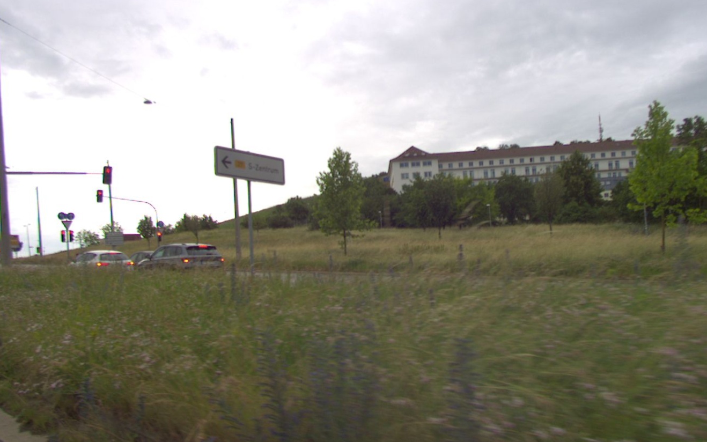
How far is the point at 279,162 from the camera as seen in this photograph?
12.5m

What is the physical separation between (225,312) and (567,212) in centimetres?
7469

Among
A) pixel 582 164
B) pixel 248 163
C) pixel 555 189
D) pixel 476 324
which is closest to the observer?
pixel 476 324

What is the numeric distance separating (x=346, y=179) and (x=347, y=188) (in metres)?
0.74

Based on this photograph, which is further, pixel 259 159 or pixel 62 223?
pixel 62 223

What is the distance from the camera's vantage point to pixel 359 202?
37480 millimetres

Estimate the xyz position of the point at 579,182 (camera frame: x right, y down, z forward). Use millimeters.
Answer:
(32835, -5499, 76446)

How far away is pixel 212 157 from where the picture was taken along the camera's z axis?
10.9m

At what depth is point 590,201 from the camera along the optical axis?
77.9 metres

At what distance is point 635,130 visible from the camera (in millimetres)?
24267

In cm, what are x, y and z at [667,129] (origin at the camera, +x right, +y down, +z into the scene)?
(1393, -397, 2320)

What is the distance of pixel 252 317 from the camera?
714 centimetres

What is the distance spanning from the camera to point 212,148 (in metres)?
11.0

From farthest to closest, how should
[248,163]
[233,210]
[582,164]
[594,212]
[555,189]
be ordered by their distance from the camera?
1. [582,164]
2. [594,212]
3. [555,189]
4. [233,210]
5. [248,163]

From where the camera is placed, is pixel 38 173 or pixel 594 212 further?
pixel 594 212

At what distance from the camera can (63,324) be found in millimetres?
6656

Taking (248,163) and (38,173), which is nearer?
(248,163)

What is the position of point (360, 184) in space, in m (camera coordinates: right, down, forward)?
(0.56, -2.55, 39.29)

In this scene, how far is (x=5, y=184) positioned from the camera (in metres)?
24.9

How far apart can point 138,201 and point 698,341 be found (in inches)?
1993

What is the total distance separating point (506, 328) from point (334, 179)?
1287 inches

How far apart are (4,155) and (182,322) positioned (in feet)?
73.4

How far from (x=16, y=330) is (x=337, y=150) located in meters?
32.5
